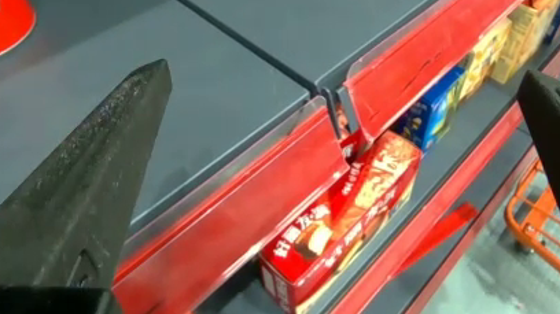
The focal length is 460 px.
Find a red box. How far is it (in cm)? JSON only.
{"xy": [313, 250], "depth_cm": 50.6}
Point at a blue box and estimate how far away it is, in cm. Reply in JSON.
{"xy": [423, 125], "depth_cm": 66.3}
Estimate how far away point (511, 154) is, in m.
1.138
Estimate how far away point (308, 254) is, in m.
0.503
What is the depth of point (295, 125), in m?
0.222
